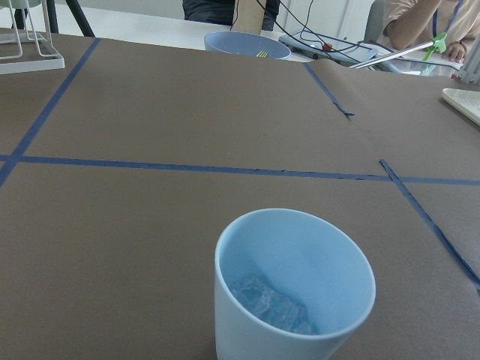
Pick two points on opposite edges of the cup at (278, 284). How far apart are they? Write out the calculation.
Real size ~ 7.7 cm
Edge pixels: (215, 284), (374, 284)
Apparent size = 374 - 215 = 159 px
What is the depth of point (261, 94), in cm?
54.6
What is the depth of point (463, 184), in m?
0.417
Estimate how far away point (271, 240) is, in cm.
20.3
